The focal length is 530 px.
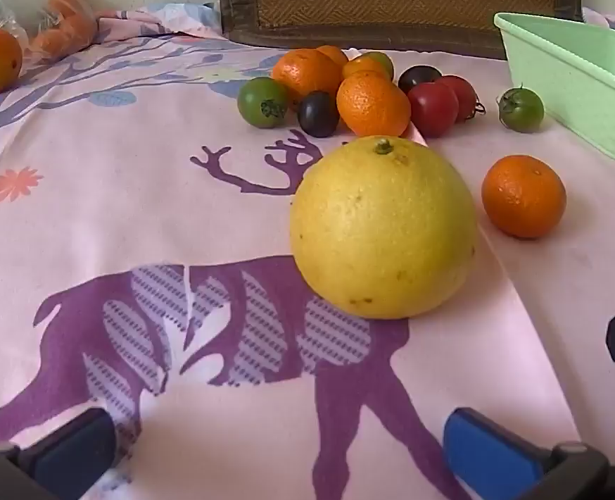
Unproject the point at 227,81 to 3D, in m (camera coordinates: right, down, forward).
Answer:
(-0.056, -0.120, 0.357)

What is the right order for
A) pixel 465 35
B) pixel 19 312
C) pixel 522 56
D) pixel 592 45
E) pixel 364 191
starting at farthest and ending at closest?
pixel 465 35 → pixel 592 45 → pixel 522 56 → pixel 19 312 → pixel 364 191

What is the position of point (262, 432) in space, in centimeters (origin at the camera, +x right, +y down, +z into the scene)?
(-1.3, 5.4, 14.9)

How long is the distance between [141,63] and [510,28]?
0.956 ft

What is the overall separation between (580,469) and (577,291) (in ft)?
0.439

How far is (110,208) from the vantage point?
0.231 meters

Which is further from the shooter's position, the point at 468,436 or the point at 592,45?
the point at 592,45

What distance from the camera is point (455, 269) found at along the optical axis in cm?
16.2

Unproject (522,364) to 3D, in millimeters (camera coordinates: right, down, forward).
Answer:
(73, 37, 163)

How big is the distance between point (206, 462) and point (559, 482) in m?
0.099

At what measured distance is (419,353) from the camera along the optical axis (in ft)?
0.563

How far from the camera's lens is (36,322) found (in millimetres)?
177

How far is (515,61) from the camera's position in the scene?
0.349 metres

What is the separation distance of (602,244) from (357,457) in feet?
0.524

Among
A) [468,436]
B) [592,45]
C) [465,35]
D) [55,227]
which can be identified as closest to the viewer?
[468,436]

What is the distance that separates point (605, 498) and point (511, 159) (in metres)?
0.168

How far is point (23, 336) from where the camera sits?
6.75 inches

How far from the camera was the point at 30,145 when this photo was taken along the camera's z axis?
0.284 metres

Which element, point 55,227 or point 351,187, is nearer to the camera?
point 351,187

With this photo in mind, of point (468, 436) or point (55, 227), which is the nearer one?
point (468, 436)

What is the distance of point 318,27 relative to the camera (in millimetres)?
457

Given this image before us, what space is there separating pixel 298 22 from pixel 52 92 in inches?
9.52

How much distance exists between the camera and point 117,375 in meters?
0.162
